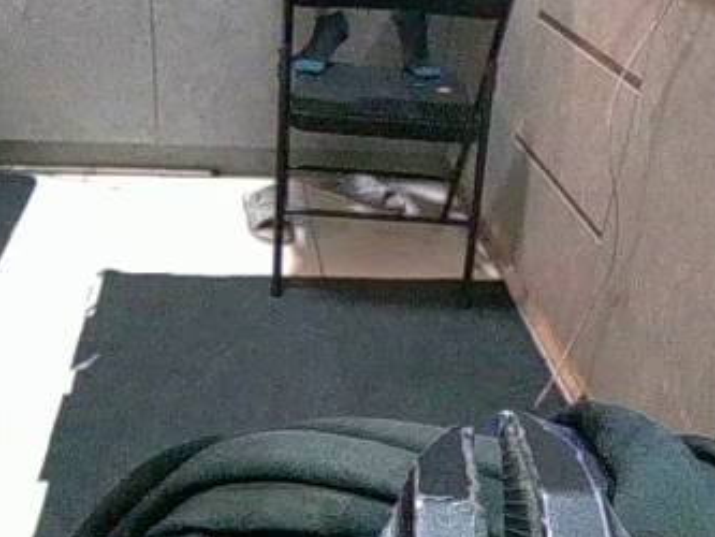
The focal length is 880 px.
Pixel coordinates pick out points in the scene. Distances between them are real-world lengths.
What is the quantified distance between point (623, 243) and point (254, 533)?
1.096m

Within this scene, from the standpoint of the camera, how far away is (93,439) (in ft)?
3.830

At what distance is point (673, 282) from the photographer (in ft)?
3.509

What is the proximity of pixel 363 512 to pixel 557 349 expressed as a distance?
48.90 inches

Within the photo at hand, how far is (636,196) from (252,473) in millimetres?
1073

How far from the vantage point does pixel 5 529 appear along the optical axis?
102.0 cm

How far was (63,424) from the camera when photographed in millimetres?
1190

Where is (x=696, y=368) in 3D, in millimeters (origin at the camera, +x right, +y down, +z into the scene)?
(400, 118, 1015)

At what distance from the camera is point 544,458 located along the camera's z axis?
0.299 ft

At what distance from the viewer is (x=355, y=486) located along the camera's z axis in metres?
0.164

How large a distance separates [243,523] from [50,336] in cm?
129.6

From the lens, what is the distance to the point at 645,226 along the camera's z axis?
3.741ft

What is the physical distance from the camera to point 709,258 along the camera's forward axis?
1.003 meters

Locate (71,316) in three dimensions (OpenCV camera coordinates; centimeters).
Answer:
(-46.4, 8.0, 142.5)

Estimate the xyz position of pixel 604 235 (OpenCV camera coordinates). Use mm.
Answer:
(349, -46, 1236)

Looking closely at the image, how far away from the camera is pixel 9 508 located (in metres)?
1.051
